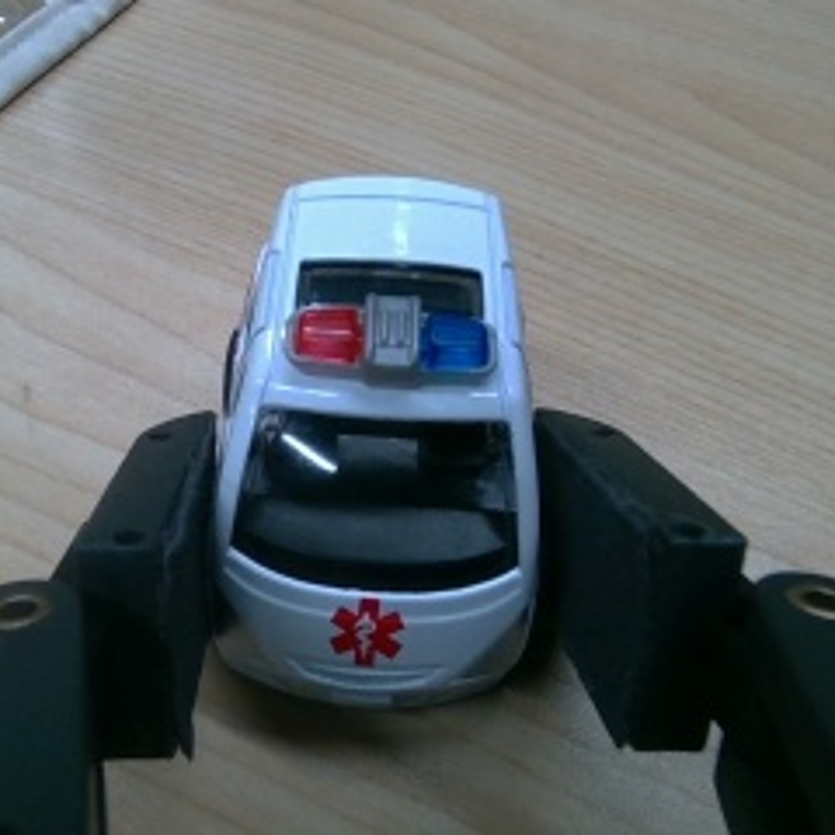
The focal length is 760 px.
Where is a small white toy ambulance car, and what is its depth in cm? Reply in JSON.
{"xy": [377, 481], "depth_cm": 7.9}
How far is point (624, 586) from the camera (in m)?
0.071
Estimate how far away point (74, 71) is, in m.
0.170
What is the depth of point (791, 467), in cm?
11.9
